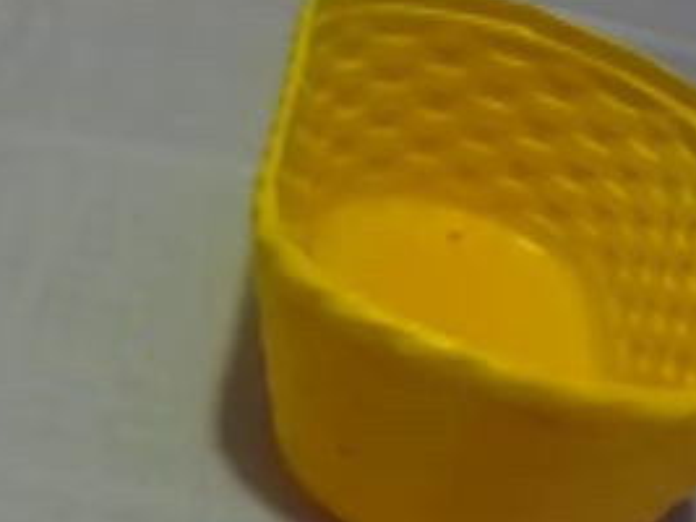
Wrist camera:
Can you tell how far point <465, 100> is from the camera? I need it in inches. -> 16.9 in
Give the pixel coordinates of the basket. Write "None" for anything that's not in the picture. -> <493, 421>
